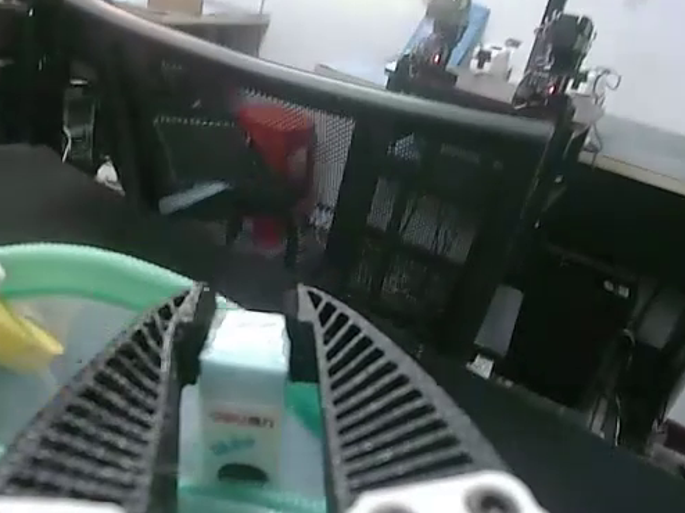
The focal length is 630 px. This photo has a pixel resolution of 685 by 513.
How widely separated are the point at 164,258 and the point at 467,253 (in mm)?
304

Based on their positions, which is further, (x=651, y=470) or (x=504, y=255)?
(x=504, y=255)

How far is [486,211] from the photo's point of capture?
62.1 centimetres

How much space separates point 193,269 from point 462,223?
0.269m

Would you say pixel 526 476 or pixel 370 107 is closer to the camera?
pixel 526 476

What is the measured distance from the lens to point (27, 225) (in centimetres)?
55.1

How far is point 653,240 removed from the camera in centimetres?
136.8

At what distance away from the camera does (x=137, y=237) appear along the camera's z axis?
1.910 feet

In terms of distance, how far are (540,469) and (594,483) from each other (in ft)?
0.113

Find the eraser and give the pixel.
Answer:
[237, 383]

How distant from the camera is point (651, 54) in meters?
1.452

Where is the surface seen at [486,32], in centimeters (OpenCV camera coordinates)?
(38.3, -59.9, 169.2)

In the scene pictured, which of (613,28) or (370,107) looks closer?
(370,107)

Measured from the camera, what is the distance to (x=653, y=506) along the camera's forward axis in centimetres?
41.5

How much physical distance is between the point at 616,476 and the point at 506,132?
0.942 feet

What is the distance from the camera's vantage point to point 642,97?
1485mm

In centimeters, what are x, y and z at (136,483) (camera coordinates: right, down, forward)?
(-2.7, 3.0, 8.4)

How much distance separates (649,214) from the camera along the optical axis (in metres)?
1.348
